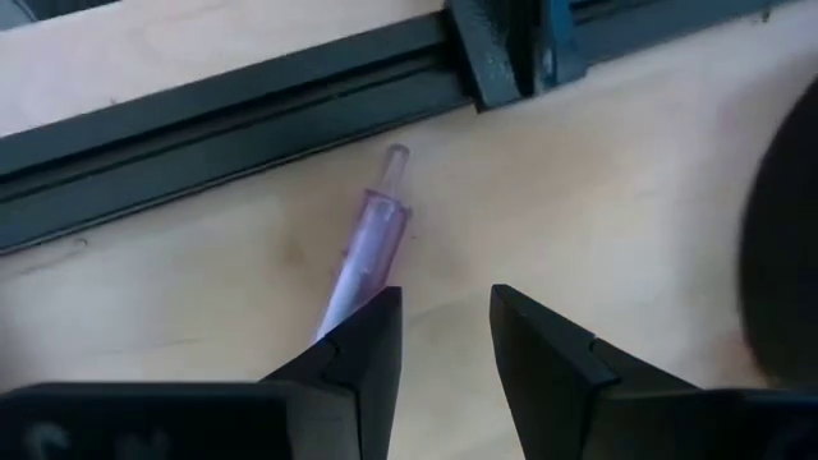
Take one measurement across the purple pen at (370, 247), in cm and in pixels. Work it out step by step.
True size ≈ 1.2 cm
Endpoints: (350, 240), (393, 255)
Size in the image = sqrt((393 - 350)^2 + (255 - 240)^2) = 46 px
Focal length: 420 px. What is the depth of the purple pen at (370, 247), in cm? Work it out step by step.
Distance from the camera = focal length * true size / size in the image = 420 * 1.2 / 46 = 11.0 cm
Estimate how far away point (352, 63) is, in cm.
8.4
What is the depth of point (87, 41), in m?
0.092
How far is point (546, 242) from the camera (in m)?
0.117
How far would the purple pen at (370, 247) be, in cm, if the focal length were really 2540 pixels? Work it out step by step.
Distance from the camera = focal length * true size / size in the image = 2540 * 1.2 / 46 = 66.3 cm
